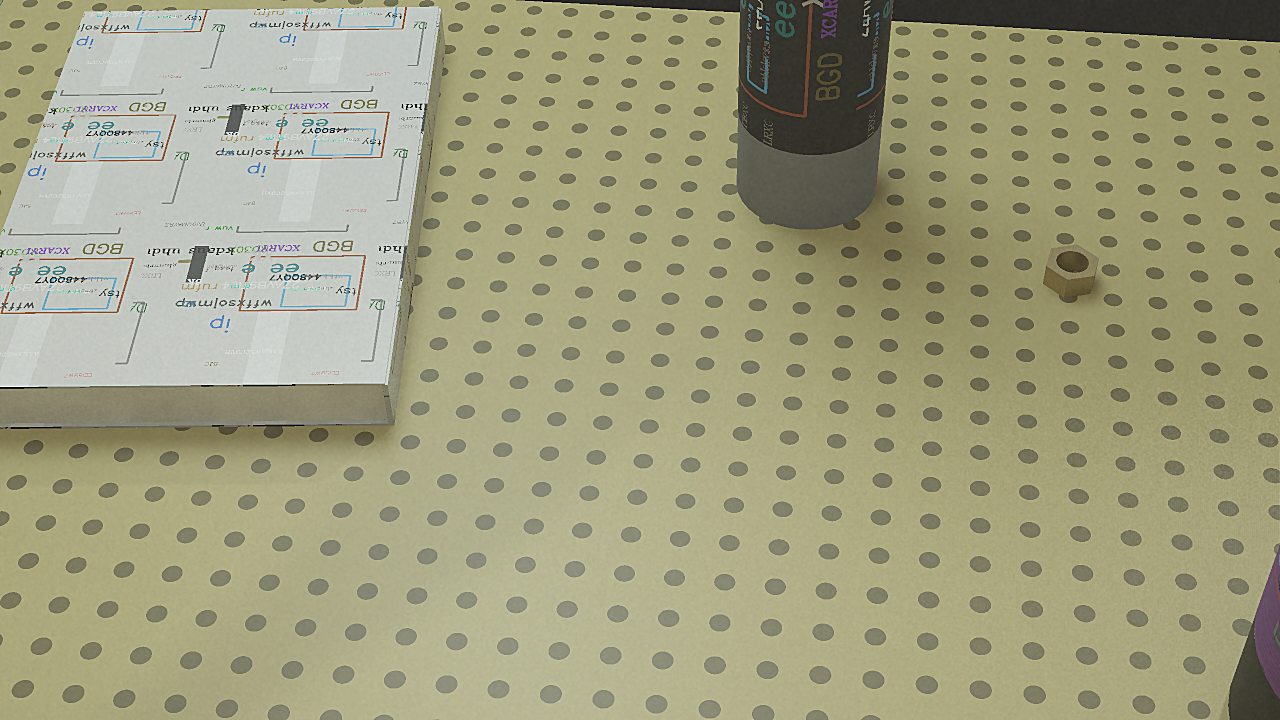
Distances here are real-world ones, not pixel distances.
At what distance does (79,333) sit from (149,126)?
0.127 metres

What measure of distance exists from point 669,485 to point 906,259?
156mm

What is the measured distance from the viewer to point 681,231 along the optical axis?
778mm

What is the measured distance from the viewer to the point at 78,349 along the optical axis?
2.307 ft

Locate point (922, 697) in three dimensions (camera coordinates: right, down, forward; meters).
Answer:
(0.093, 0.111, 0.612)

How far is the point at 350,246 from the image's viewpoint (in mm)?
741

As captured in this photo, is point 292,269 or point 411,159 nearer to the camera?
point 292,269

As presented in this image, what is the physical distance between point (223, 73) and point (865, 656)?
40.0 cm

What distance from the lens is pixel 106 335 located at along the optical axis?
2.323 feet

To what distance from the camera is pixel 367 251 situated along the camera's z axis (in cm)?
73.9

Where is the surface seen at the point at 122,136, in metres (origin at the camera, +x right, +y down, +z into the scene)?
(-0.222, -0.096, 0.794)

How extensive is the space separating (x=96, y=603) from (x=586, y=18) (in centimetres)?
38.3

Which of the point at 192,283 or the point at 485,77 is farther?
the point at 485,77

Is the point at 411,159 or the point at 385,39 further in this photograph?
the point at 385,39

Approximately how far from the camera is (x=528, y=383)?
718 millimetres

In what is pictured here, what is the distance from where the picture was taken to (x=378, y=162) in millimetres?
778

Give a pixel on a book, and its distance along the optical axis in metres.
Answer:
[221,221], 0.754 metres

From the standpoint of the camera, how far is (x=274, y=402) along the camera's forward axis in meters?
0.698
